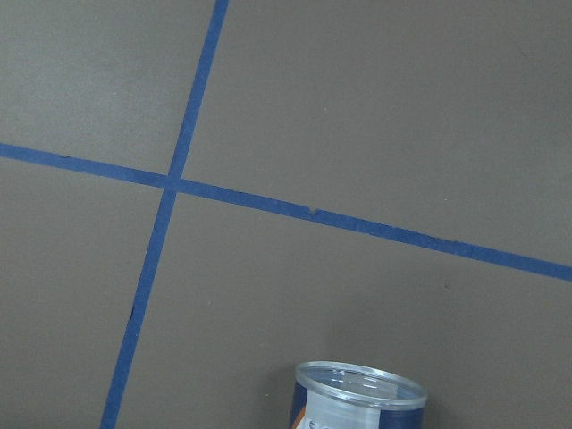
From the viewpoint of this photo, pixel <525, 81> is 31 cm away.
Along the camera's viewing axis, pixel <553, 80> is 31 cm out.
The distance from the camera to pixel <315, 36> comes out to 32 cm.
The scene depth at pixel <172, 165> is 30 cm.
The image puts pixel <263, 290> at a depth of 29 cm.
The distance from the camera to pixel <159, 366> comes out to 28 cm.
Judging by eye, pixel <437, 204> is 30 cm from the camera.
